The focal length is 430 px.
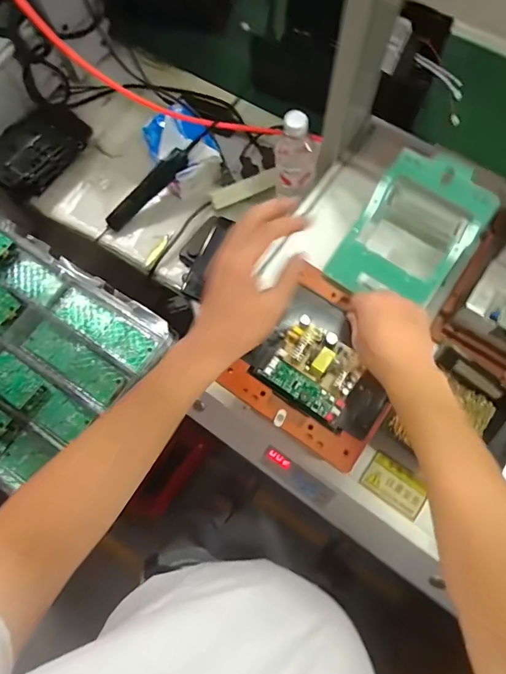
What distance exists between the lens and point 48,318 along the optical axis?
0.812 m

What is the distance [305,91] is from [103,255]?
65.9 cm

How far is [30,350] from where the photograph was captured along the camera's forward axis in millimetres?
787

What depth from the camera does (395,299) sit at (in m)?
0.467

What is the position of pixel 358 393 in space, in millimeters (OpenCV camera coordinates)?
(130, 69, 536)

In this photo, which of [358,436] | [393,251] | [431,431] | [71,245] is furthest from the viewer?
[71,245]

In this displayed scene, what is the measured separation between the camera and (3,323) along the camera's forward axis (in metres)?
0.776

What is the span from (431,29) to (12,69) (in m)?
0.815

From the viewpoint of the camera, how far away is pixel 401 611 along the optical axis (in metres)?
1.147

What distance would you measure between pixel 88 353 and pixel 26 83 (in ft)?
1.845

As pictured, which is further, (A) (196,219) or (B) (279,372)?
(A) (196,219)

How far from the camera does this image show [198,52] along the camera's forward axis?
1.014 metres

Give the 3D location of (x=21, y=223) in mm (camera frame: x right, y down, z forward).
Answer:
(-533, -262, 999)

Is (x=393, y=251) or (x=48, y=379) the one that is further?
(x=48, y=379)

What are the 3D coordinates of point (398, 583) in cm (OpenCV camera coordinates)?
(39.4, 66.5, 117.3)

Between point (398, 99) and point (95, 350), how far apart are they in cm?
77.0

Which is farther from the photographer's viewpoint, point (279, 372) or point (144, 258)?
point (144, 258)

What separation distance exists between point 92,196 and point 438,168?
2.186ft

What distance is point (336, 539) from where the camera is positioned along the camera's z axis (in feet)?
4.244

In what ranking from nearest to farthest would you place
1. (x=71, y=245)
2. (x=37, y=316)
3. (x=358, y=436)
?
(x=358, y=436), (x=37, y=316), (x=71, y=245)

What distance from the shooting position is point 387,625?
1.156 meters

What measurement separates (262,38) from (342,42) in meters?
0.639

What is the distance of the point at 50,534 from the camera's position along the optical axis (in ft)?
1.256
